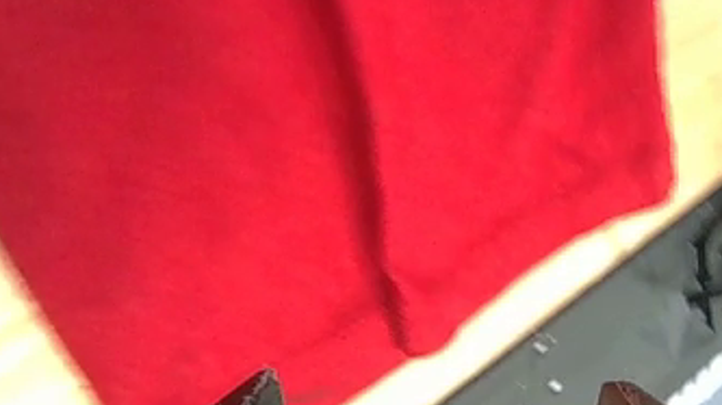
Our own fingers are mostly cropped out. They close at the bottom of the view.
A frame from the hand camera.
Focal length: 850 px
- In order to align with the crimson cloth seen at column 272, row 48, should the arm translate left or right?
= left
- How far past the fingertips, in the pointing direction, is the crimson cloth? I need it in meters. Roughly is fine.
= 0.11
